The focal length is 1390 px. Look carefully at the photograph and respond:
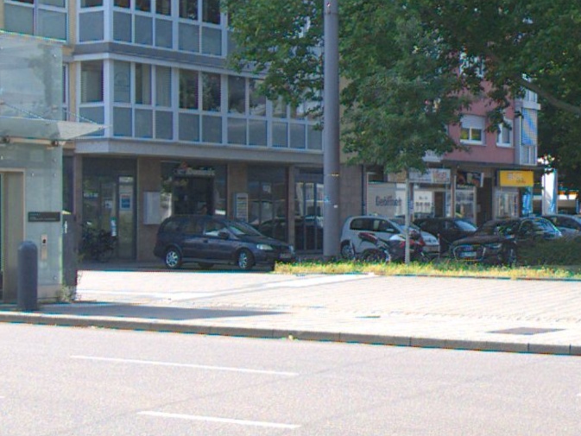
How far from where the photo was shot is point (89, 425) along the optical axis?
10.2 meters

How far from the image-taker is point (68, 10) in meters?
43.0

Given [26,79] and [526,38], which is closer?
[26,79]

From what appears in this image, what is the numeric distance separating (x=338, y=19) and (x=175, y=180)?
38.0ft

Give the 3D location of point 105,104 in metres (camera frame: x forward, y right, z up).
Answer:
(42.42, -5.52, 3.25)

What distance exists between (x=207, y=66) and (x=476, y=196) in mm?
22450

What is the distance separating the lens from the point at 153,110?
4389 centimetres

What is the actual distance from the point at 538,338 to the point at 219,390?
5.86m

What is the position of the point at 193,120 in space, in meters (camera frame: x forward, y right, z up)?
(45.39, -3.09, 3.01)

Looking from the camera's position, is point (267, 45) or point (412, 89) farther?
point (267, 45)

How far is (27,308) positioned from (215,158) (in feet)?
78.9

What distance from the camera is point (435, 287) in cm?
2698

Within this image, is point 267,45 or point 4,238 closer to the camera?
point 4,238

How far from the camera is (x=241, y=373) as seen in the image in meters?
13.5

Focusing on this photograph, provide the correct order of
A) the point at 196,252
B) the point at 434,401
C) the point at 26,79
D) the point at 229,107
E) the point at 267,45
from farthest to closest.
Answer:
the point at 229,107, the point at 196,252, the point at 267,45, the point at 26,79, the point at 434,401

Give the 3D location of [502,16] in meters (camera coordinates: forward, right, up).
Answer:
(43.36, 6.65, 6.03)

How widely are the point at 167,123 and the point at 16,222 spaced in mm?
20196

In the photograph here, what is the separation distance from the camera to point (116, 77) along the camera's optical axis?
1679 inches

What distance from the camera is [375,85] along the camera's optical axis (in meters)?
33.3

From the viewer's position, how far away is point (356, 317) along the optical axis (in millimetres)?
20460

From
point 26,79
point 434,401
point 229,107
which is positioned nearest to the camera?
point 434,401

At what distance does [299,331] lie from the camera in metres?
18.3

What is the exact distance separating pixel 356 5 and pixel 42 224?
14.6 meters
